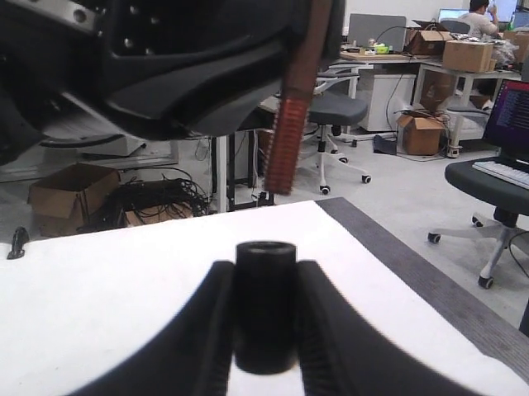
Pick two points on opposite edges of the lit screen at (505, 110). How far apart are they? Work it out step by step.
Actual size: about 30.6 cm
Edges: (505, 80), (505, 148)
Size in pixels = 148 - 80 = 68 px
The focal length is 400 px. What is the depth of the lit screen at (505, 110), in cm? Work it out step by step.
Depth = focal length * actual size / size in pixels = 400 * 30.6 / 68 = 180.0 cm
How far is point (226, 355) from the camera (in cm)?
9.8
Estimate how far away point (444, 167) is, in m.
2.930
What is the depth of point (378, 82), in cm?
333.2
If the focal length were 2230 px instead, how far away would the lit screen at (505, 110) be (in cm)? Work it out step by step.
Depth = focal length * actual size / size in pixels = 2230 * 30.6 / 68 = 1003.5 cm
